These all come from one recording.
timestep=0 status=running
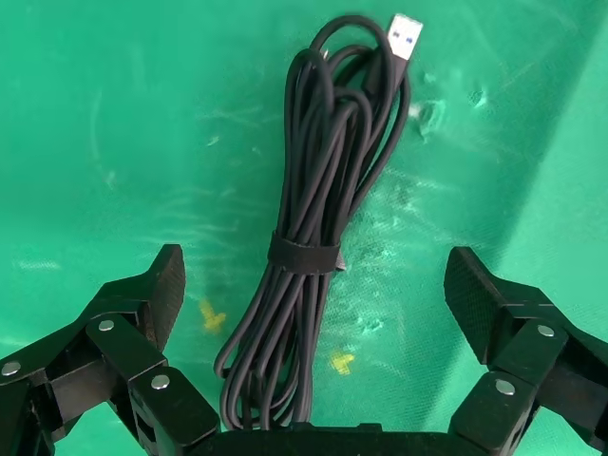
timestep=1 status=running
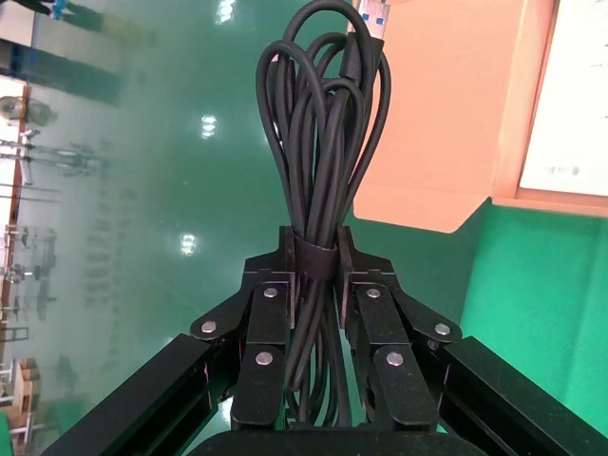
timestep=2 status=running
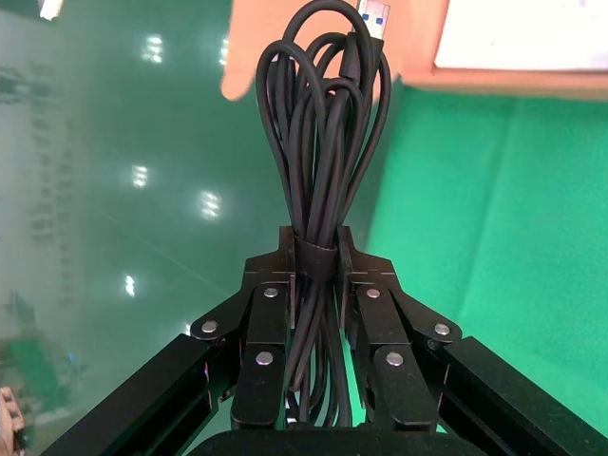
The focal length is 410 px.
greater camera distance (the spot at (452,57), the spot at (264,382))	spot at (452,57)
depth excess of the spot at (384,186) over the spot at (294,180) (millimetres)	272
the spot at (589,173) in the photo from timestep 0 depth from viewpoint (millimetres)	173
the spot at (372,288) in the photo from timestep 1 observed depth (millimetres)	125
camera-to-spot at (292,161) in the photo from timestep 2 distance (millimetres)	149
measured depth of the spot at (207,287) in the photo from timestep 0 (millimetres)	184
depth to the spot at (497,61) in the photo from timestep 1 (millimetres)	429
